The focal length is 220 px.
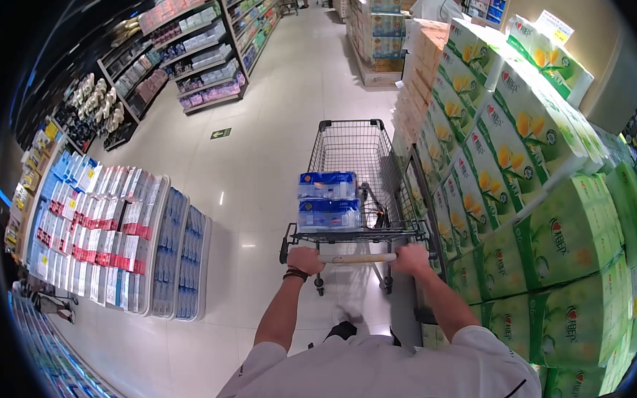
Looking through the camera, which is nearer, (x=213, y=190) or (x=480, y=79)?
(x=480, y=79)

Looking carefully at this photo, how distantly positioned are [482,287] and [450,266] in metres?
0.252

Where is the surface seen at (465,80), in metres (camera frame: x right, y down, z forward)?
(0.505, -0.431, 0.576)

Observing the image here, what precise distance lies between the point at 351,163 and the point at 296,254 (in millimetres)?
853

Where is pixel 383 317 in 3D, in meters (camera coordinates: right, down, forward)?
(0.446, 0.829, 1.353)

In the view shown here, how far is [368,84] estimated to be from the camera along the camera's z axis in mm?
2518

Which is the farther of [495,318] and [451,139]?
[451,139]

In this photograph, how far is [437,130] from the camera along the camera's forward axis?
2.874 ft

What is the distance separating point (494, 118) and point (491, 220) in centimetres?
32.4

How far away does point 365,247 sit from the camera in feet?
5.233

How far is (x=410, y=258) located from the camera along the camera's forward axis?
60.0 cm

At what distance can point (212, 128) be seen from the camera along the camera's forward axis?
2.484 m

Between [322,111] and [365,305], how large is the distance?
6.788 feet

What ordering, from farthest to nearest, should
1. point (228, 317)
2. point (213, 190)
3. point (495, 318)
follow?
point (213, 190)
point (228, 317)
point (495, 318)

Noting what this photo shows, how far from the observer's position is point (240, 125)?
8.002 feet

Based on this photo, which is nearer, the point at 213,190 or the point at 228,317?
the point at 228,317

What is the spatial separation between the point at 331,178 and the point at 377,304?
1.079m

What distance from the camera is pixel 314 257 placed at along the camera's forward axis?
638 millimetres

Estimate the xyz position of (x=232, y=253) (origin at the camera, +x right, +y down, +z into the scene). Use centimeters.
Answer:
(-72.5, 44.4, 173.0)

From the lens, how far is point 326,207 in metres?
0.740

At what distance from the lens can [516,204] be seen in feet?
1.369

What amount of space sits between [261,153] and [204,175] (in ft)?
2.170

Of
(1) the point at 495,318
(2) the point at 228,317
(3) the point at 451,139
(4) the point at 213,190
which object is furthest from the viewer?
(4) the point at 213,190
